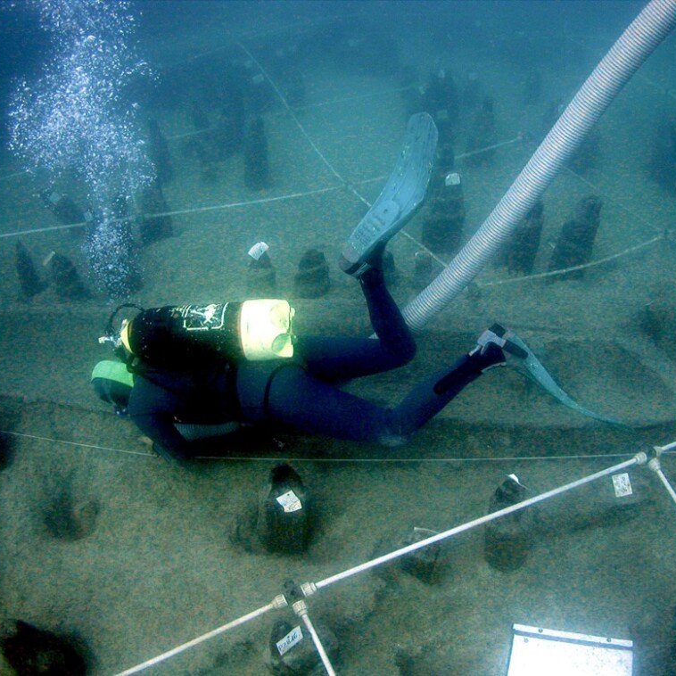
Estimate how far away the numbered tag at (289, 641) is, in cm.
264.3
